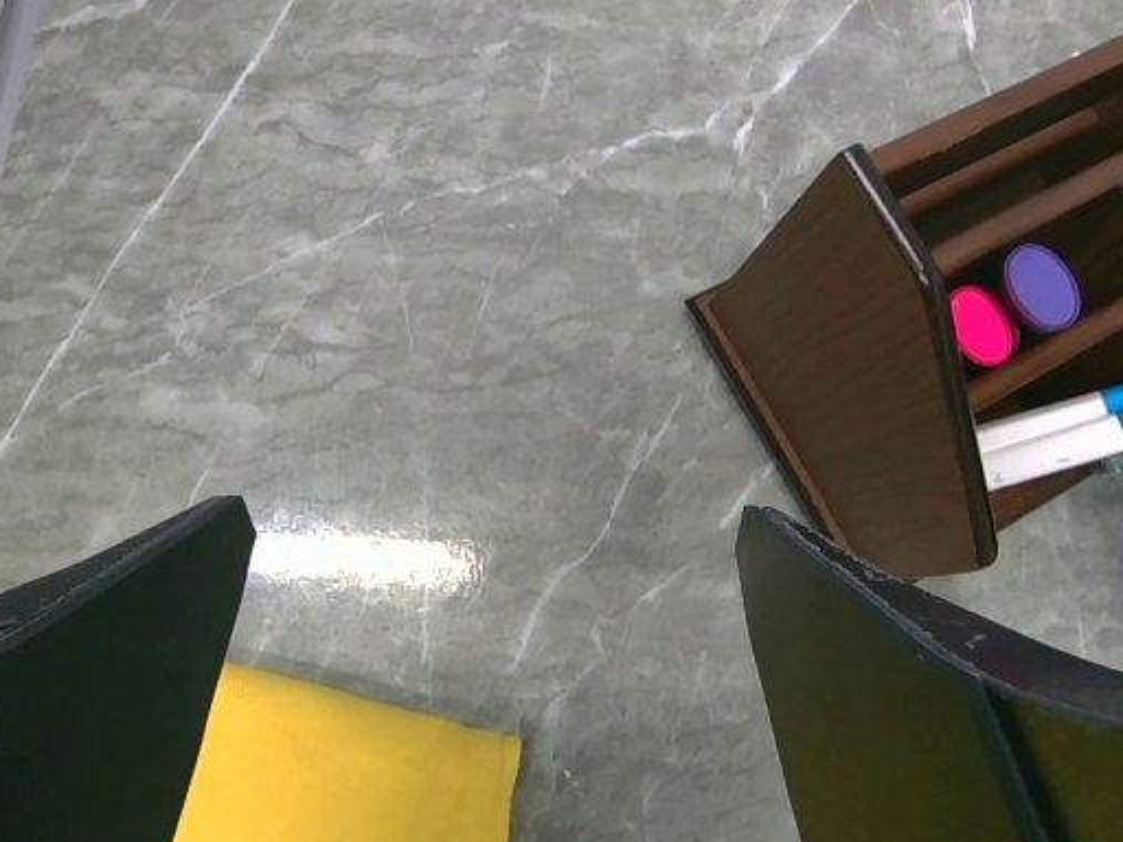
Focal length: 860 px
The organiser @ (x=887, y=490) or the purple cap @ (x=1038, y=281): which one is farther away from the camera?
organiser

How far away does the pink marker @ (x=990, y=336) sit from the point where this was shot, in m? Just the number.
0.26

